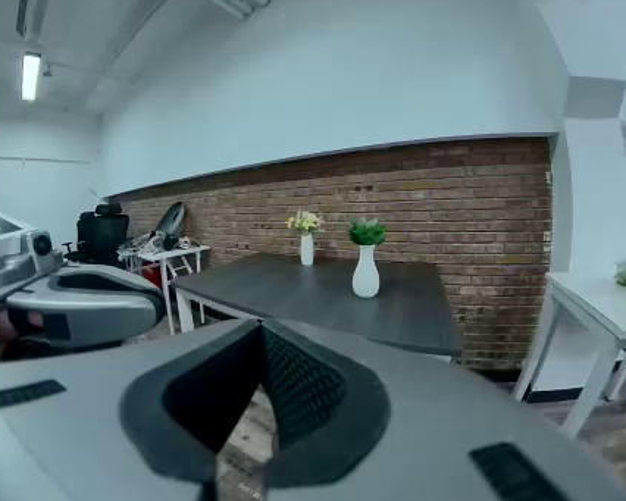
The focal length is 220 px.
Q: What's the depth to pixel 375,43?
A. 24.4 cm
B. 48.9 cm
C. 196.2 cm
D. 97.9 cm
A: D
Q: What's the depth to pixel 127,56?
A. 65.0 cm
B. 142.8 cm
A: B
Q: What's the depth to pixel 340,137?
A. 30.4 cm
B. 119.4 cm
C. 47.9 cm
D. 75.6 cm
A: B
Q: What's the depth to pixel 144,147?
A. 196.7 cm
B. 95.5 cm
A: A
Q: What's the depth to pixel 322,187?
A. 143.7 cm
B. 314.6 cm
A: A
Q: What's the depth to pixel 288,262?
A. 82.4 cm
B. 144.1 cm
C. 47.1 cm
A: B
